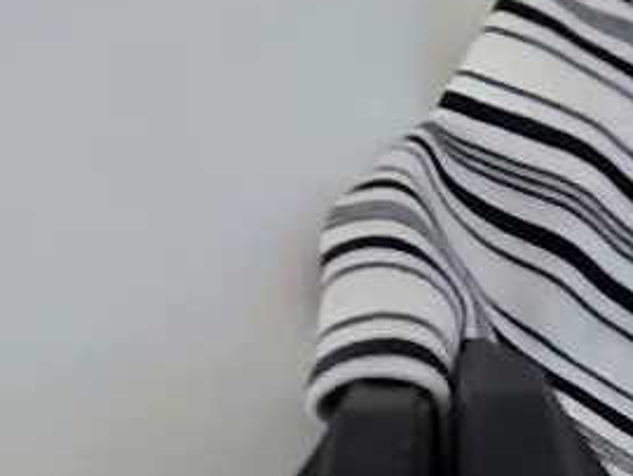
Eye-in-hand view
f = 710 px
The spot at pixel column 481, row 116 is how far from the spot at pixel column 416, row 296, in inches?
2.3 in
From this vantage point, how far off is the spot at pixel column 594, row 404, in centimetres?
11.2 cm
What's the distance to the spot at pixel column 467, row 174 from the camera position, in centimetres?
13.3 cm
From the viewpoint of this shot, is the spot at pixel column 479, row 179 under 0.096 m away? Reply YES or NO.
NO
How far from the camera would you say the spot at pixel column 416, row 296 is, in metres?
0.098 m
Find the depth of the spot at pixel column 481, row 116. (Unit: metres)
0.142 m
